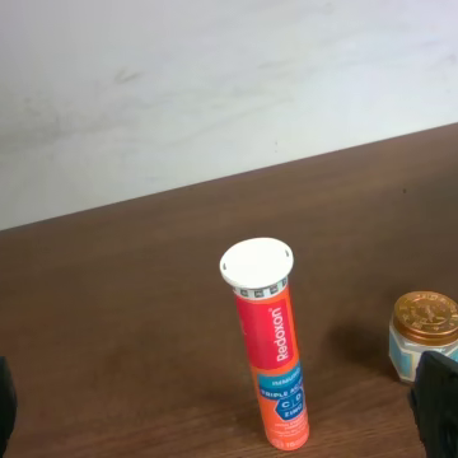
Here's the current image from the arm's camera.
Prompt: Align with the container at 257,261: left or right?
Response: That's right.

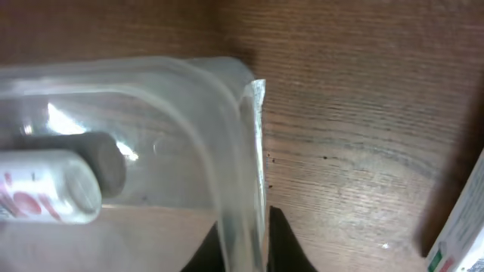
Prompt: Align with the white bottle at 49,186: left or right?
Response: That's left.

